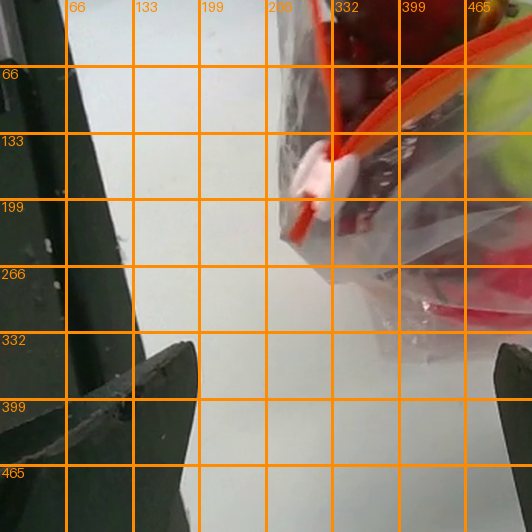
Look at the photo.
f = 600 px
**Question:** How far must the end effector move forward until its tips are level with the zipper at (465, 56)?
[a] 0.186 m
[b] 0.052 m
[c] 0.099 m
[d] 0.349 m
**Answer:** b

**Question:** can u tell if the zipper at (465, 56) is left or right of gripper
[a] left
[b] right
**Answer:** b

